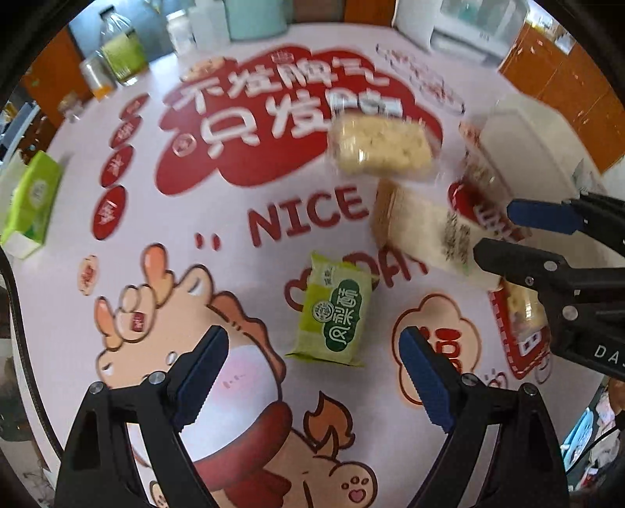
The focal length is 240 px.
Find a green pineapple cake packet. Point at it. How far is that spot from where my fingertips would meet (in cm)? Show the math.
Where the fingertips would meet: pixel (310, 327), depth ≈ 13.1 cm
Green pineapple cake packet: pixel (335, 313), depth ≈ 14.1 cm
Ahead = object depth - fingertip depth = 14.1 - 13.1 = 1.0 cm
Right of the fingertips ≈ 1.5 cm
Down from the fingertips ≈ -0.6 cm
Distance = √(ahead² + right² + down²) = √(1.0² + 1.5² + (-0.6)²) = 1.9 cm
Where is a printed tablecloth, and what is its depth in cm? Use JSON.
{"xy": [242, 219], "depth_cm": 17.4}
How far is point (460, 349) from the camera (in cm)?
15.2
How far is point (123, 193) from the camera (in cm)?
18.0
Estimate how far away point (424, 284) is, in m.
0.17
